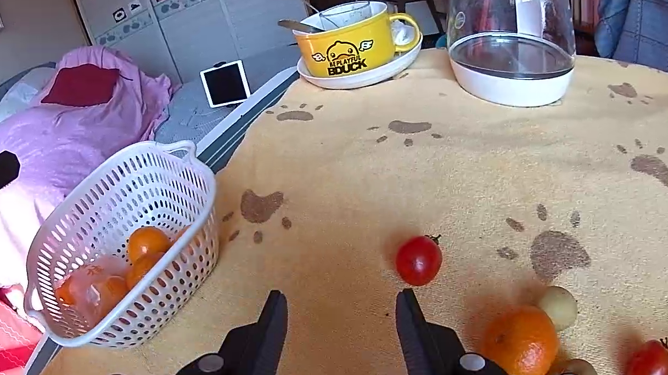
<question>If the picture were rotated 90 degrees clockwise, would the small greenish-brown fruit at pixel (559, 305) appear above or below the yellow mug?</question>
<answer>Below</answer>
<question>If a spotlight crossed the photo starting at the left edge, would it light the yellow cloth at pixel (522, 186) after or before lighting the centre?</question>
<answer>After</answer>
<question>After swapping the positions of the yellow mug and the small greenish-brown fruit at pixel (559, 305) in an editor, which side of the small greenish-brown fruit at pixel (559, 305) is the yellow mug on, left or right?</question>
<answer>Right</answer>
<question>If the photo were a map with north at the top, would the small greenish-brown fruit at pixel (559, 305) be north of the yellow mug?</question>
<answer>No</answer>
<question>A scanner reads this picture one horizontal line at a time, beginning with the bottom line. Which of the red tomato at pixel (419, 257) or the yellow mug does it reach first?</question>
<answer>The red tomato</answer>
